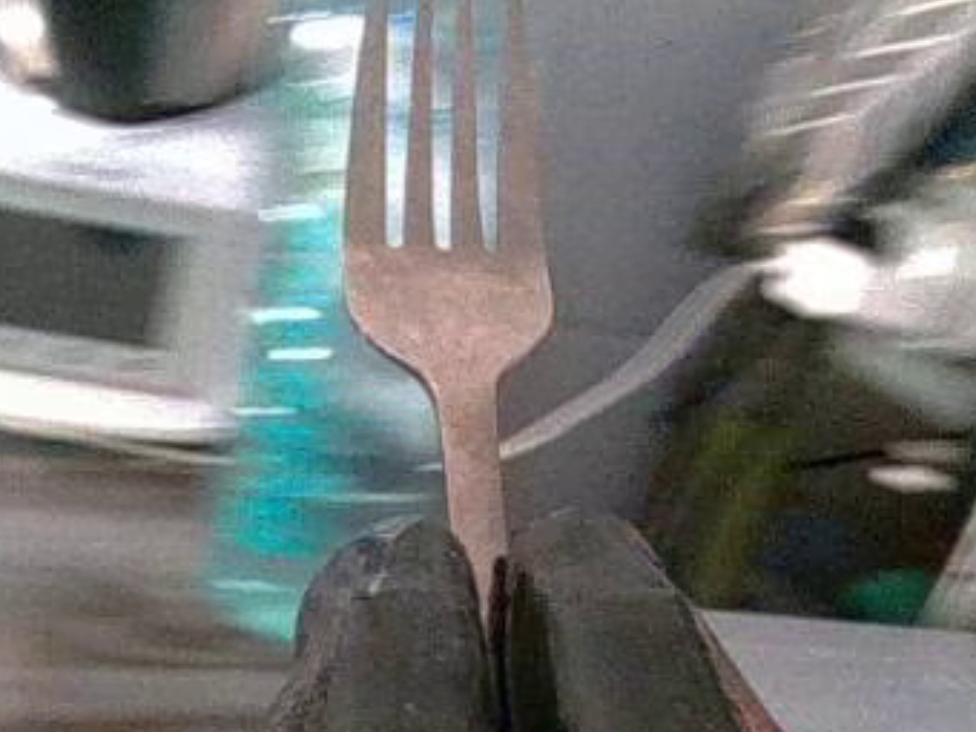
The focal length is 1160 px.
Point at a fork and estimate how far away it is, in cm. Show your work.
Pixel: (452, 311)
Endpoints: (349, 289), (546, 274)
Apparent span = √((546 - 349)² + (289 - 274)²) = 198 px
True span ≈ 2.2 cm
Distance from the camera = focal length × true span / apparent span = 1160 × 2.2 / 198 = 12.9 cm
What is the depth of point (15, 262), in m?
0.466
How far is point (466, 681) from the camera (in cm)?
7.1
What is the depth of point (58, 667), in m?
0.334
